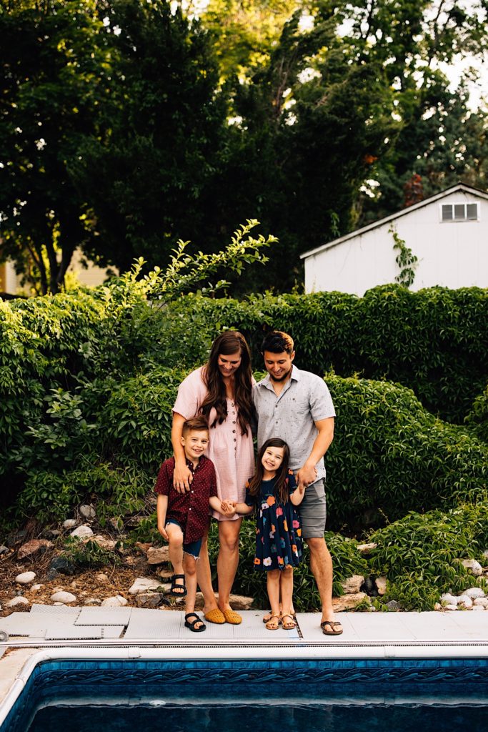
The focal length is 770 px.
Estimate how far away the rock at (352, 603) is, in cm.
499.6
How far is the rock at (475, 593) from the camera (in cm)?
514.5
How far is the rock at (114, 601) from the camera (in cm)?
505.9
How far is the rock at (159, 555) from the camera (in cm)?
561.3
